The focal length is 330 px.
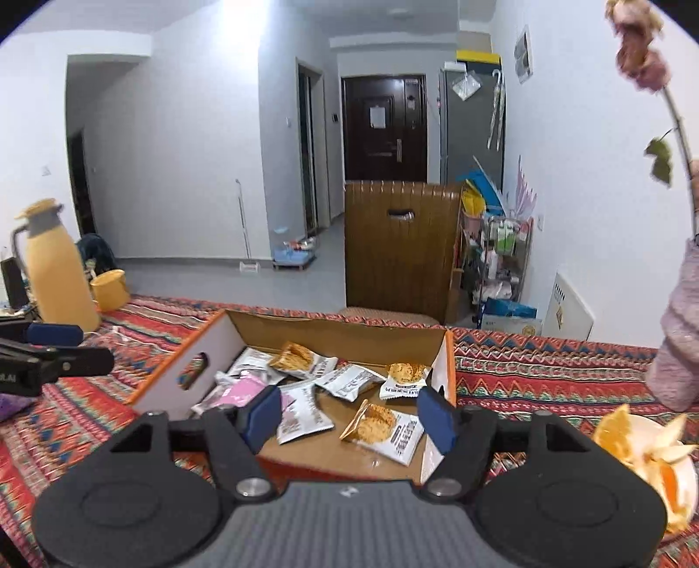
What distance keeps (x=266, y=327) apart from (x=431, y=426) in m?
0.383

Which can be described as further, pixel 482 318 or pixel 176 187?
pixel 176 187

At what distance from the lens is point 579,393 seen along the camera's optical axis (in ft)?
1.192

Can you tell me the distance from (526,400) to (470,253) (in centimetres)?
196.8

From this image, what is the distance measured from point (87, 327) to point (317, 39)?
4145 millimetres

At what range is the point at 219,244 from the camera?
9.495 ft

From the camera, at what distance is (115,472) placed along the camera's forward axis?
0.049 meters

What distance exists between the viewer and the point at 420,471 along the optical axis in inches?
11.50

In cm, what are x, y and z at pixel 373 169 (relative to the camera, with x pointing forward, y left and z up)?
(431.3, -31.4, 208.6)

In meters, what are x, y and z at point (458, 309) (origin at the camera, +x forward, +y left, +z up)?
(1.990, -0.678, 0.039)

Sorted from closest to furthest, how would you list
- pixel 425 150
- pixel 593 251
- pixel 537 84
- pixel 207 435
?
1. pixel 207 435
2. pixel 593 251
3. pixel 537 84
4. pixel 425 150

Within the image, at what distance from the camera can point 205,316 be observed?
597 millimetres

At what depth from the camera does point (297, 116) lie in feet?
9.471

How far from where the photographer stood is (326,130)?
144.92 inches

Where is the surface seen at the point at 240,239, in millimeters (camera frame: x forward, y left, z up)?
(2821, 1021, 697)

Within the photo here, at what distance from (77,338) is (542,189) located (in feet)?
6.041

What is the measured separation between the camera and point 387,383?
1.284 feet

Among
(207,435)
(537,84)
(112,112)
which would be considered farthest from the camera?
(112,112)

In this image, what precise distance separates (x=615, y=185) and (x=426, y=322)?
78.3cm

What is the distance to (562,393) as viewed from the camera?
0.371m

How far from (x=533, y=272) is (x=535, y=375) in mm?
1400

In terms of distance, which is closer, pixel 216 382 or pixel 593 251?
pixel 216 382

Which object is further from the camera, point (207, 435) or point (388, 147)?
point (388, 147)
